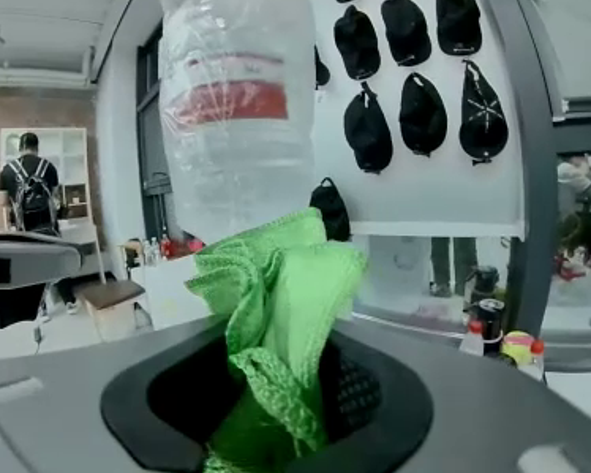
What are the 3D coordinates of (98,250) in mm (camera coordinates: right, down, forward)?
(-2184, 238, 2189)

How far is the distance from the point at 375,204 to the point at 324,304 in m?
0.777

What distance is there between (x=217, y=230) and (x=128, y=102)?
93.69 inches

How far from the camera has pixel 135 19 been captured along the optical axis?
4.207 feet

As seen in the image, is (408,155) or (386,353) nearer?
(386,353)

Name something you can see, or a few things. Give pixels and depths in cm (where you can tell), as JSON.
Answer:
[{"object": "cloth", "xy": [274, 320]}, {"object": "bottle", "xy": [233, 100], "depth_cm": 27.3}]

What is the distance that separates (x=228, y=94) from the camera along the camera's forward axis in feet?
0.886

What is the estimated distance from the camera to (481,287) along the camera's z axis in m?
0.711

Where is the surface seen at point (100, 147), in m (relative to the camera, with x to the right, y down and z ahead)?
(-2.123, -0.901, 1.976)

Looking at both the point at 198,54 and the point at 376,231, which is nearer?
the point at 198,54

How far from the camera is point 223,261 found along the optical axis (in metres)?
0.107

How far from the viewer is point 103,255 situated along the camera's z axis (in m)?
2.256

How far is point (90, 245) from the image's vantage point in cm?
211.1

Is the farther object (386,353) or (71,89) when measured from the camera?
(71,89)

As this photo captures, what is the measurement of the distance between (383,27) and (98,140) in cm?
289.9

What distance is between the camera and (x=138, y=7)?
1.150 meters

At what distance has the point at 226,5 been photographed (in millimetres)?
223

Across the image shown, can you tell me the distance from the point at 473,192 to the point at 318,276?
72.9 cm
